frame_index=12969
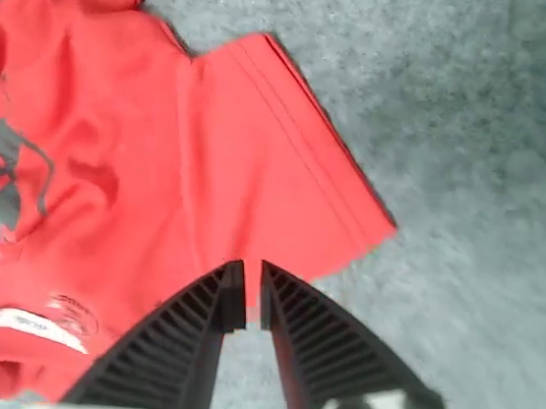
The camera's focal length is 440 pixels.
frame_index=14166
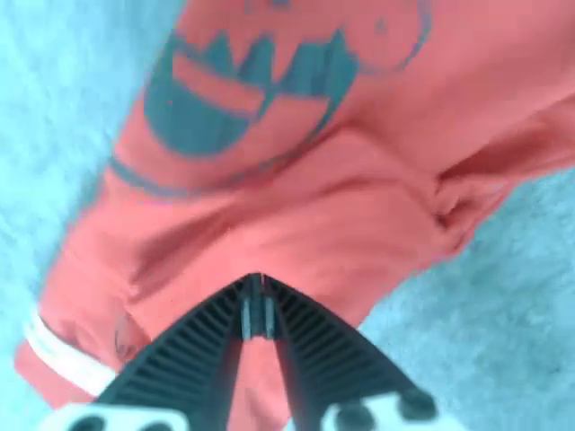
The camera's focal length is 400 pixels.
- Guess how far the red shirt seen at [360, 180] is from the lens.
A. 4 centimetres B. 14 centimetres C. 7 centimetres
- B
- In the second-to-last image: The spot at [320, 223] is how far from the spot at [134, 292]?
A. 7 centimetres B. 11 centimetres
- B
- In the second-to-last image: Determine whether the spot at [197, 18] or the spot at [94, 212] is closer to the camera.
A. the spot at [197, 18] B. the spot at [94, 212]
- A
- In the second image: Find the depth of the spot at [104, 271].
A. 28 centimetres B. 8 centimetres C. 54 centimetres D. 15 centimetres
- D
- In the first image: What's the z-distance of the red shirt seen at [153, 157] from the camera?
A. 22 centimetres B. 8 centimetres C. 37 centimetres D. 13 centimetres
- A
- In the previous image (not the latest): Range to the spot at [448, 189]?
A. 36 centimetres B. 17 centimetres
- B
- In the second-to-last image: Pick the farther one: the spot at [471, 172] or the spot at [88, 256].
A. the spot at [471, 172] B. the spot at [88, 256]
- B
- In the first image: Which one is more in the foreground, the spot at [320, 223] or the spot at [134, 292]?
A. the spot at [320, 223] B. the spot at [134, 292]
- A
